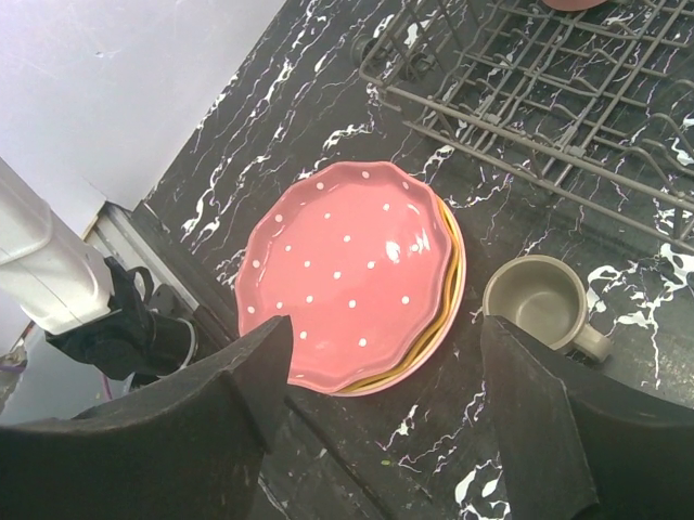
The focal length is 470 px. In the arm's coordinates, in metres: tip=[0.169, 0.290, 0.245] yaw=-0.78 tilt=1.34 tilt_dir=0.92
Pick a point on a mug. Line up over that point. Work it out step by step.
Mug: at (534, 291)
Spot straight below the gripper: (531, 407)
Error right in the picture ≈ 0.016 m
Error up in the picture ≈ 0.081 m
Picture right, in the arm's axes = (cos(yaw), sin(yaw)) = (cos(-0.78), sin(-0.78)) = (0.711, -0.703)
Picture up, in the arm's axes = (-sin(yaw), cos(yaw)) = (0.703, 0.711)
Move = error right · picture right + error up · picture up = 0.016 · (0.711, -0.703) + 0.081 · (0.703, 0.711) = (0.068, 0.046) m
Goal = tip + move = (0.169, 0.290) + (0.068, 0.046) = (0.237, 0.336) m
Length of the move = √(0.068² + 0.046²) = 0.082 m
Lined up already (within 0.02 m)? 0.082 ≥ 0.02, so no
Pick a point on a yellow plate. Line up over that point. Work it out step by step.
Yellow plate: at (373, 381)
Spot straight below the gripper: (531, 407)
Error right in the picture ≈ -0.107 m
Error up in the picture ≈ 0.022 m
Picture right, in the arm's axes = (cos(yaw), sin(yaw)) = (cos(-0.78), sin(-0.78)) = (0.711, -0.703)
Picture up, in the arm's axes = (-sin(yaw), cos(yaw)) = (0.703, 0.711)
Move = error right · picture right + error up · picture up = -0.107 · (0.711, -0.703) + 0.022 · (0.703, 0.711) = (-0.061, 0.091) m
Goal = tip + move = (0.169, 0.290) + (-0.061, 0.091) = (0.108, 0.381) m
Length of the move = √((-0.061)² + 0.091²) = 0.110 m
Lined up already (within 0.02 m)? 0.110 ≥ 0.02, so no
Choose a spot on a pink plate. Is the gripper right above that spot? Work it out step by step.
Pink plate: at (348, 251)
Spot straight below the gripper: (531, 407)
Error right in the picture ≈ -0.122 m
Error up in the picture ≈ 0.129 m
Picture right, in the arm's axes = (cos(yaw), sin(yaw)) = (cos(-0.78), sin(-0.78)) = (0.711, -0.703)
Picture up, in the arm's axes = (-sin(yaw), cos(yaw)) = (0.703, 0.711)
Move = error right · picture right + error up · picture up = -0.122 · (0.711, -0.703) + 0.129 · (0.703, 0.711) = (0.004, 0.177) m
Goal = tip + move = (0.169, 0.290) + (0.004, 0.177) = (0.173, 0.467) m
Length of the move = √(0.004² + 0.177²) = 0.177 m
Lined up (within 0.02 m)? 0.177 ≥ 0.02, so no
